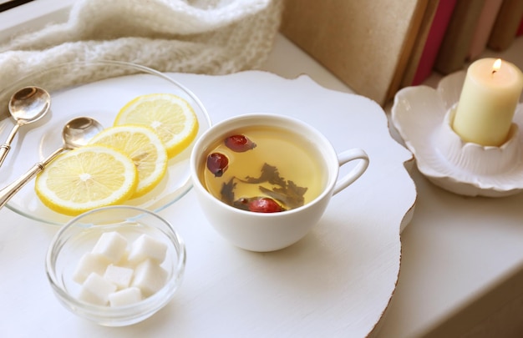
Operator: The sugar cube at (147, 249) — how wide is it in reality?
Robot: ~1.4cm
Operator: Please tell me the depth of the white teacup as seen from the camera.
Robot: ~56.3cm
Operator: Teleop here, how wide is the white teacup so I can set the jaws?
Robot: ~10.2cm
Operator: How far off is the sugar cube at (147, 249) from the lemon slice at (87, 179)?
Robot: ~7.5cm
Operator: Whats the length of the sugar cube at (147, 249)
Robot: ~2.2cm
